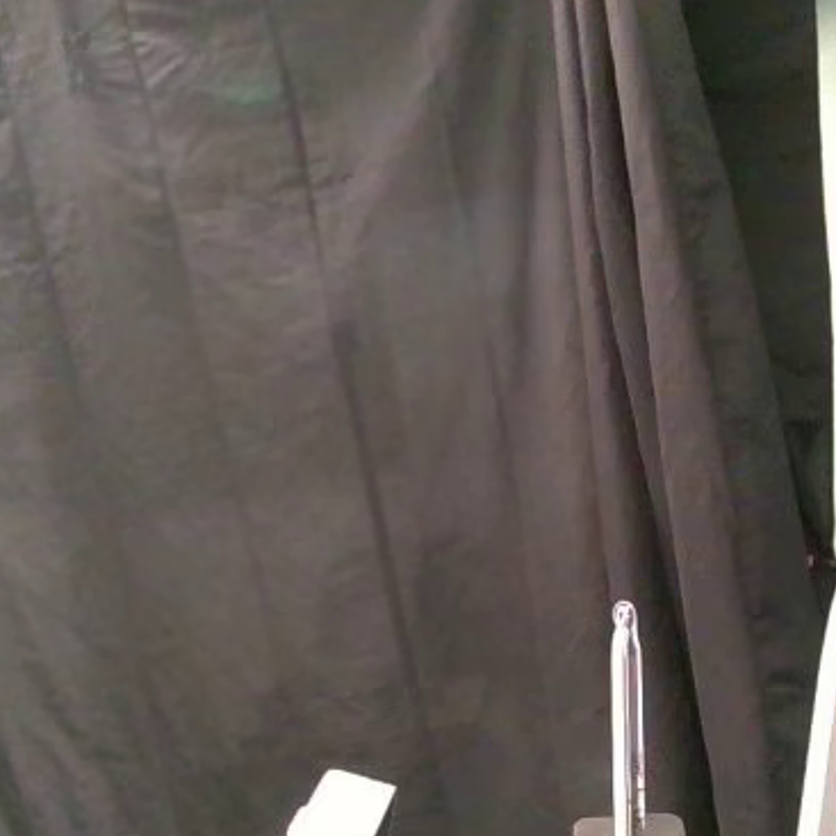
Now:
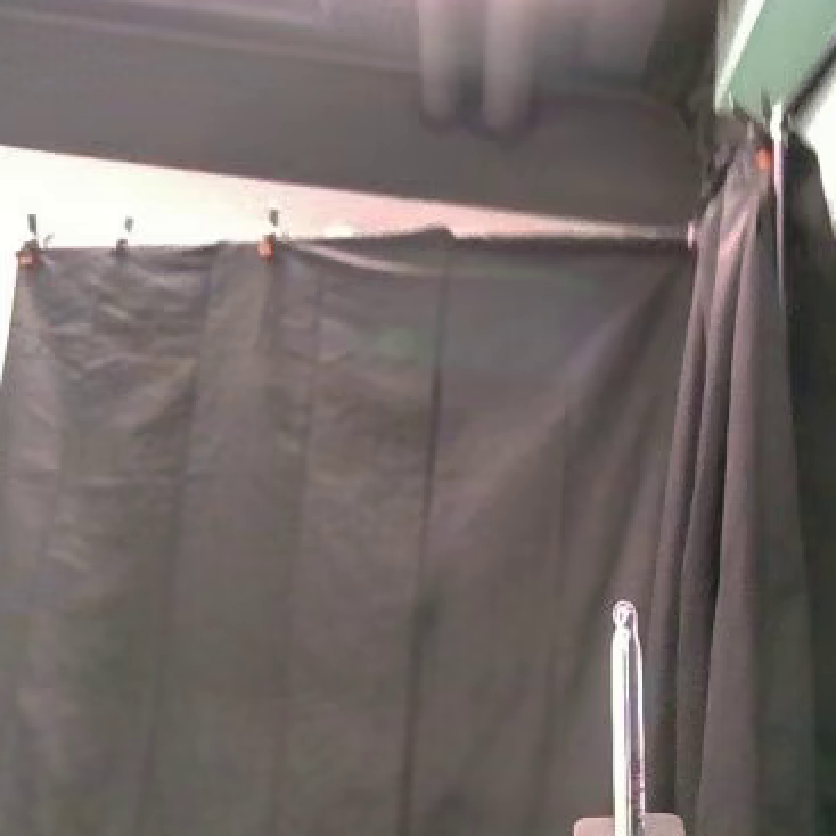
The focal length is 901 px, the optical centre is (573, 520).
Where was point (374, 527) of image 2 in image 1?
[266, 258]
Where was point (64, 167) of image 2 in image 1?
out of view
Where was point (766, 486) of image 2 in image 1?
[661, 79]
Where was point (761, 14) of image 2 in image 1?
out of view
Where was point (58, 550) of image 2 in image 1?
out of view
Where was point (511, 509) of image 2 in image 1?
[404, 200]
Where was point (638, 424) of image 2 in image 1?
[519, 68]
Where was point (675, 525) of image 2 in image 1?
[578, 162]
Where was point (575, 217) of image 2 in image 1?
out of view
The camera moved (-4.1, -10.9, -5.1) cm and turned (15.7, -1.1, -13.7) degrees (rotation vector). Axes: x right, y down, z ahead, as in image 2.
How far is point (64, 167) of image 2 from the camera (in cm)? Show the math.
Match in image 1: out of view, so can't triangulate
Estimated depth ~ 289.4 cm
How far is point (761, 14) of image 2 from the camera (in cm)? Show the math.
Match in image 1: out of view, so can't triangulate
Estimated depth ~ 190.4 cm
